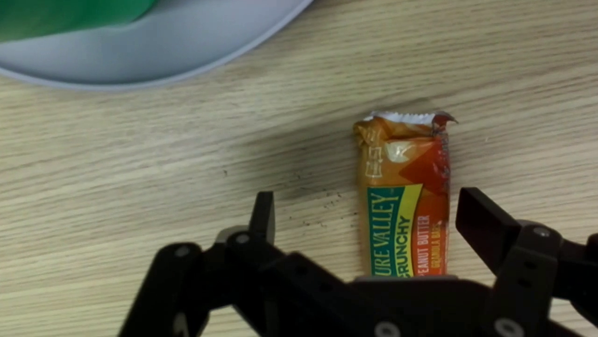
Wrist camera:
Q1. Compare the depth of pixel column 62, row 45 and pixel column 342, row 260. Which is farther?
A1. pixel column 342, row 260

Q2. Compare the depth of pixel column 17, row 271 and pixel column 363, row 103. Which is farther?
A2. pixel column 17, row 271

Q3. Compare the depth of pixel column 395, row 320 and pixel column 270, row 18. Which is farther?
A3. pixel column 270, row 18

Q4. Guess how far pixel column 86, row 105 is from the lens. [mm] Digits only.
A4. 170

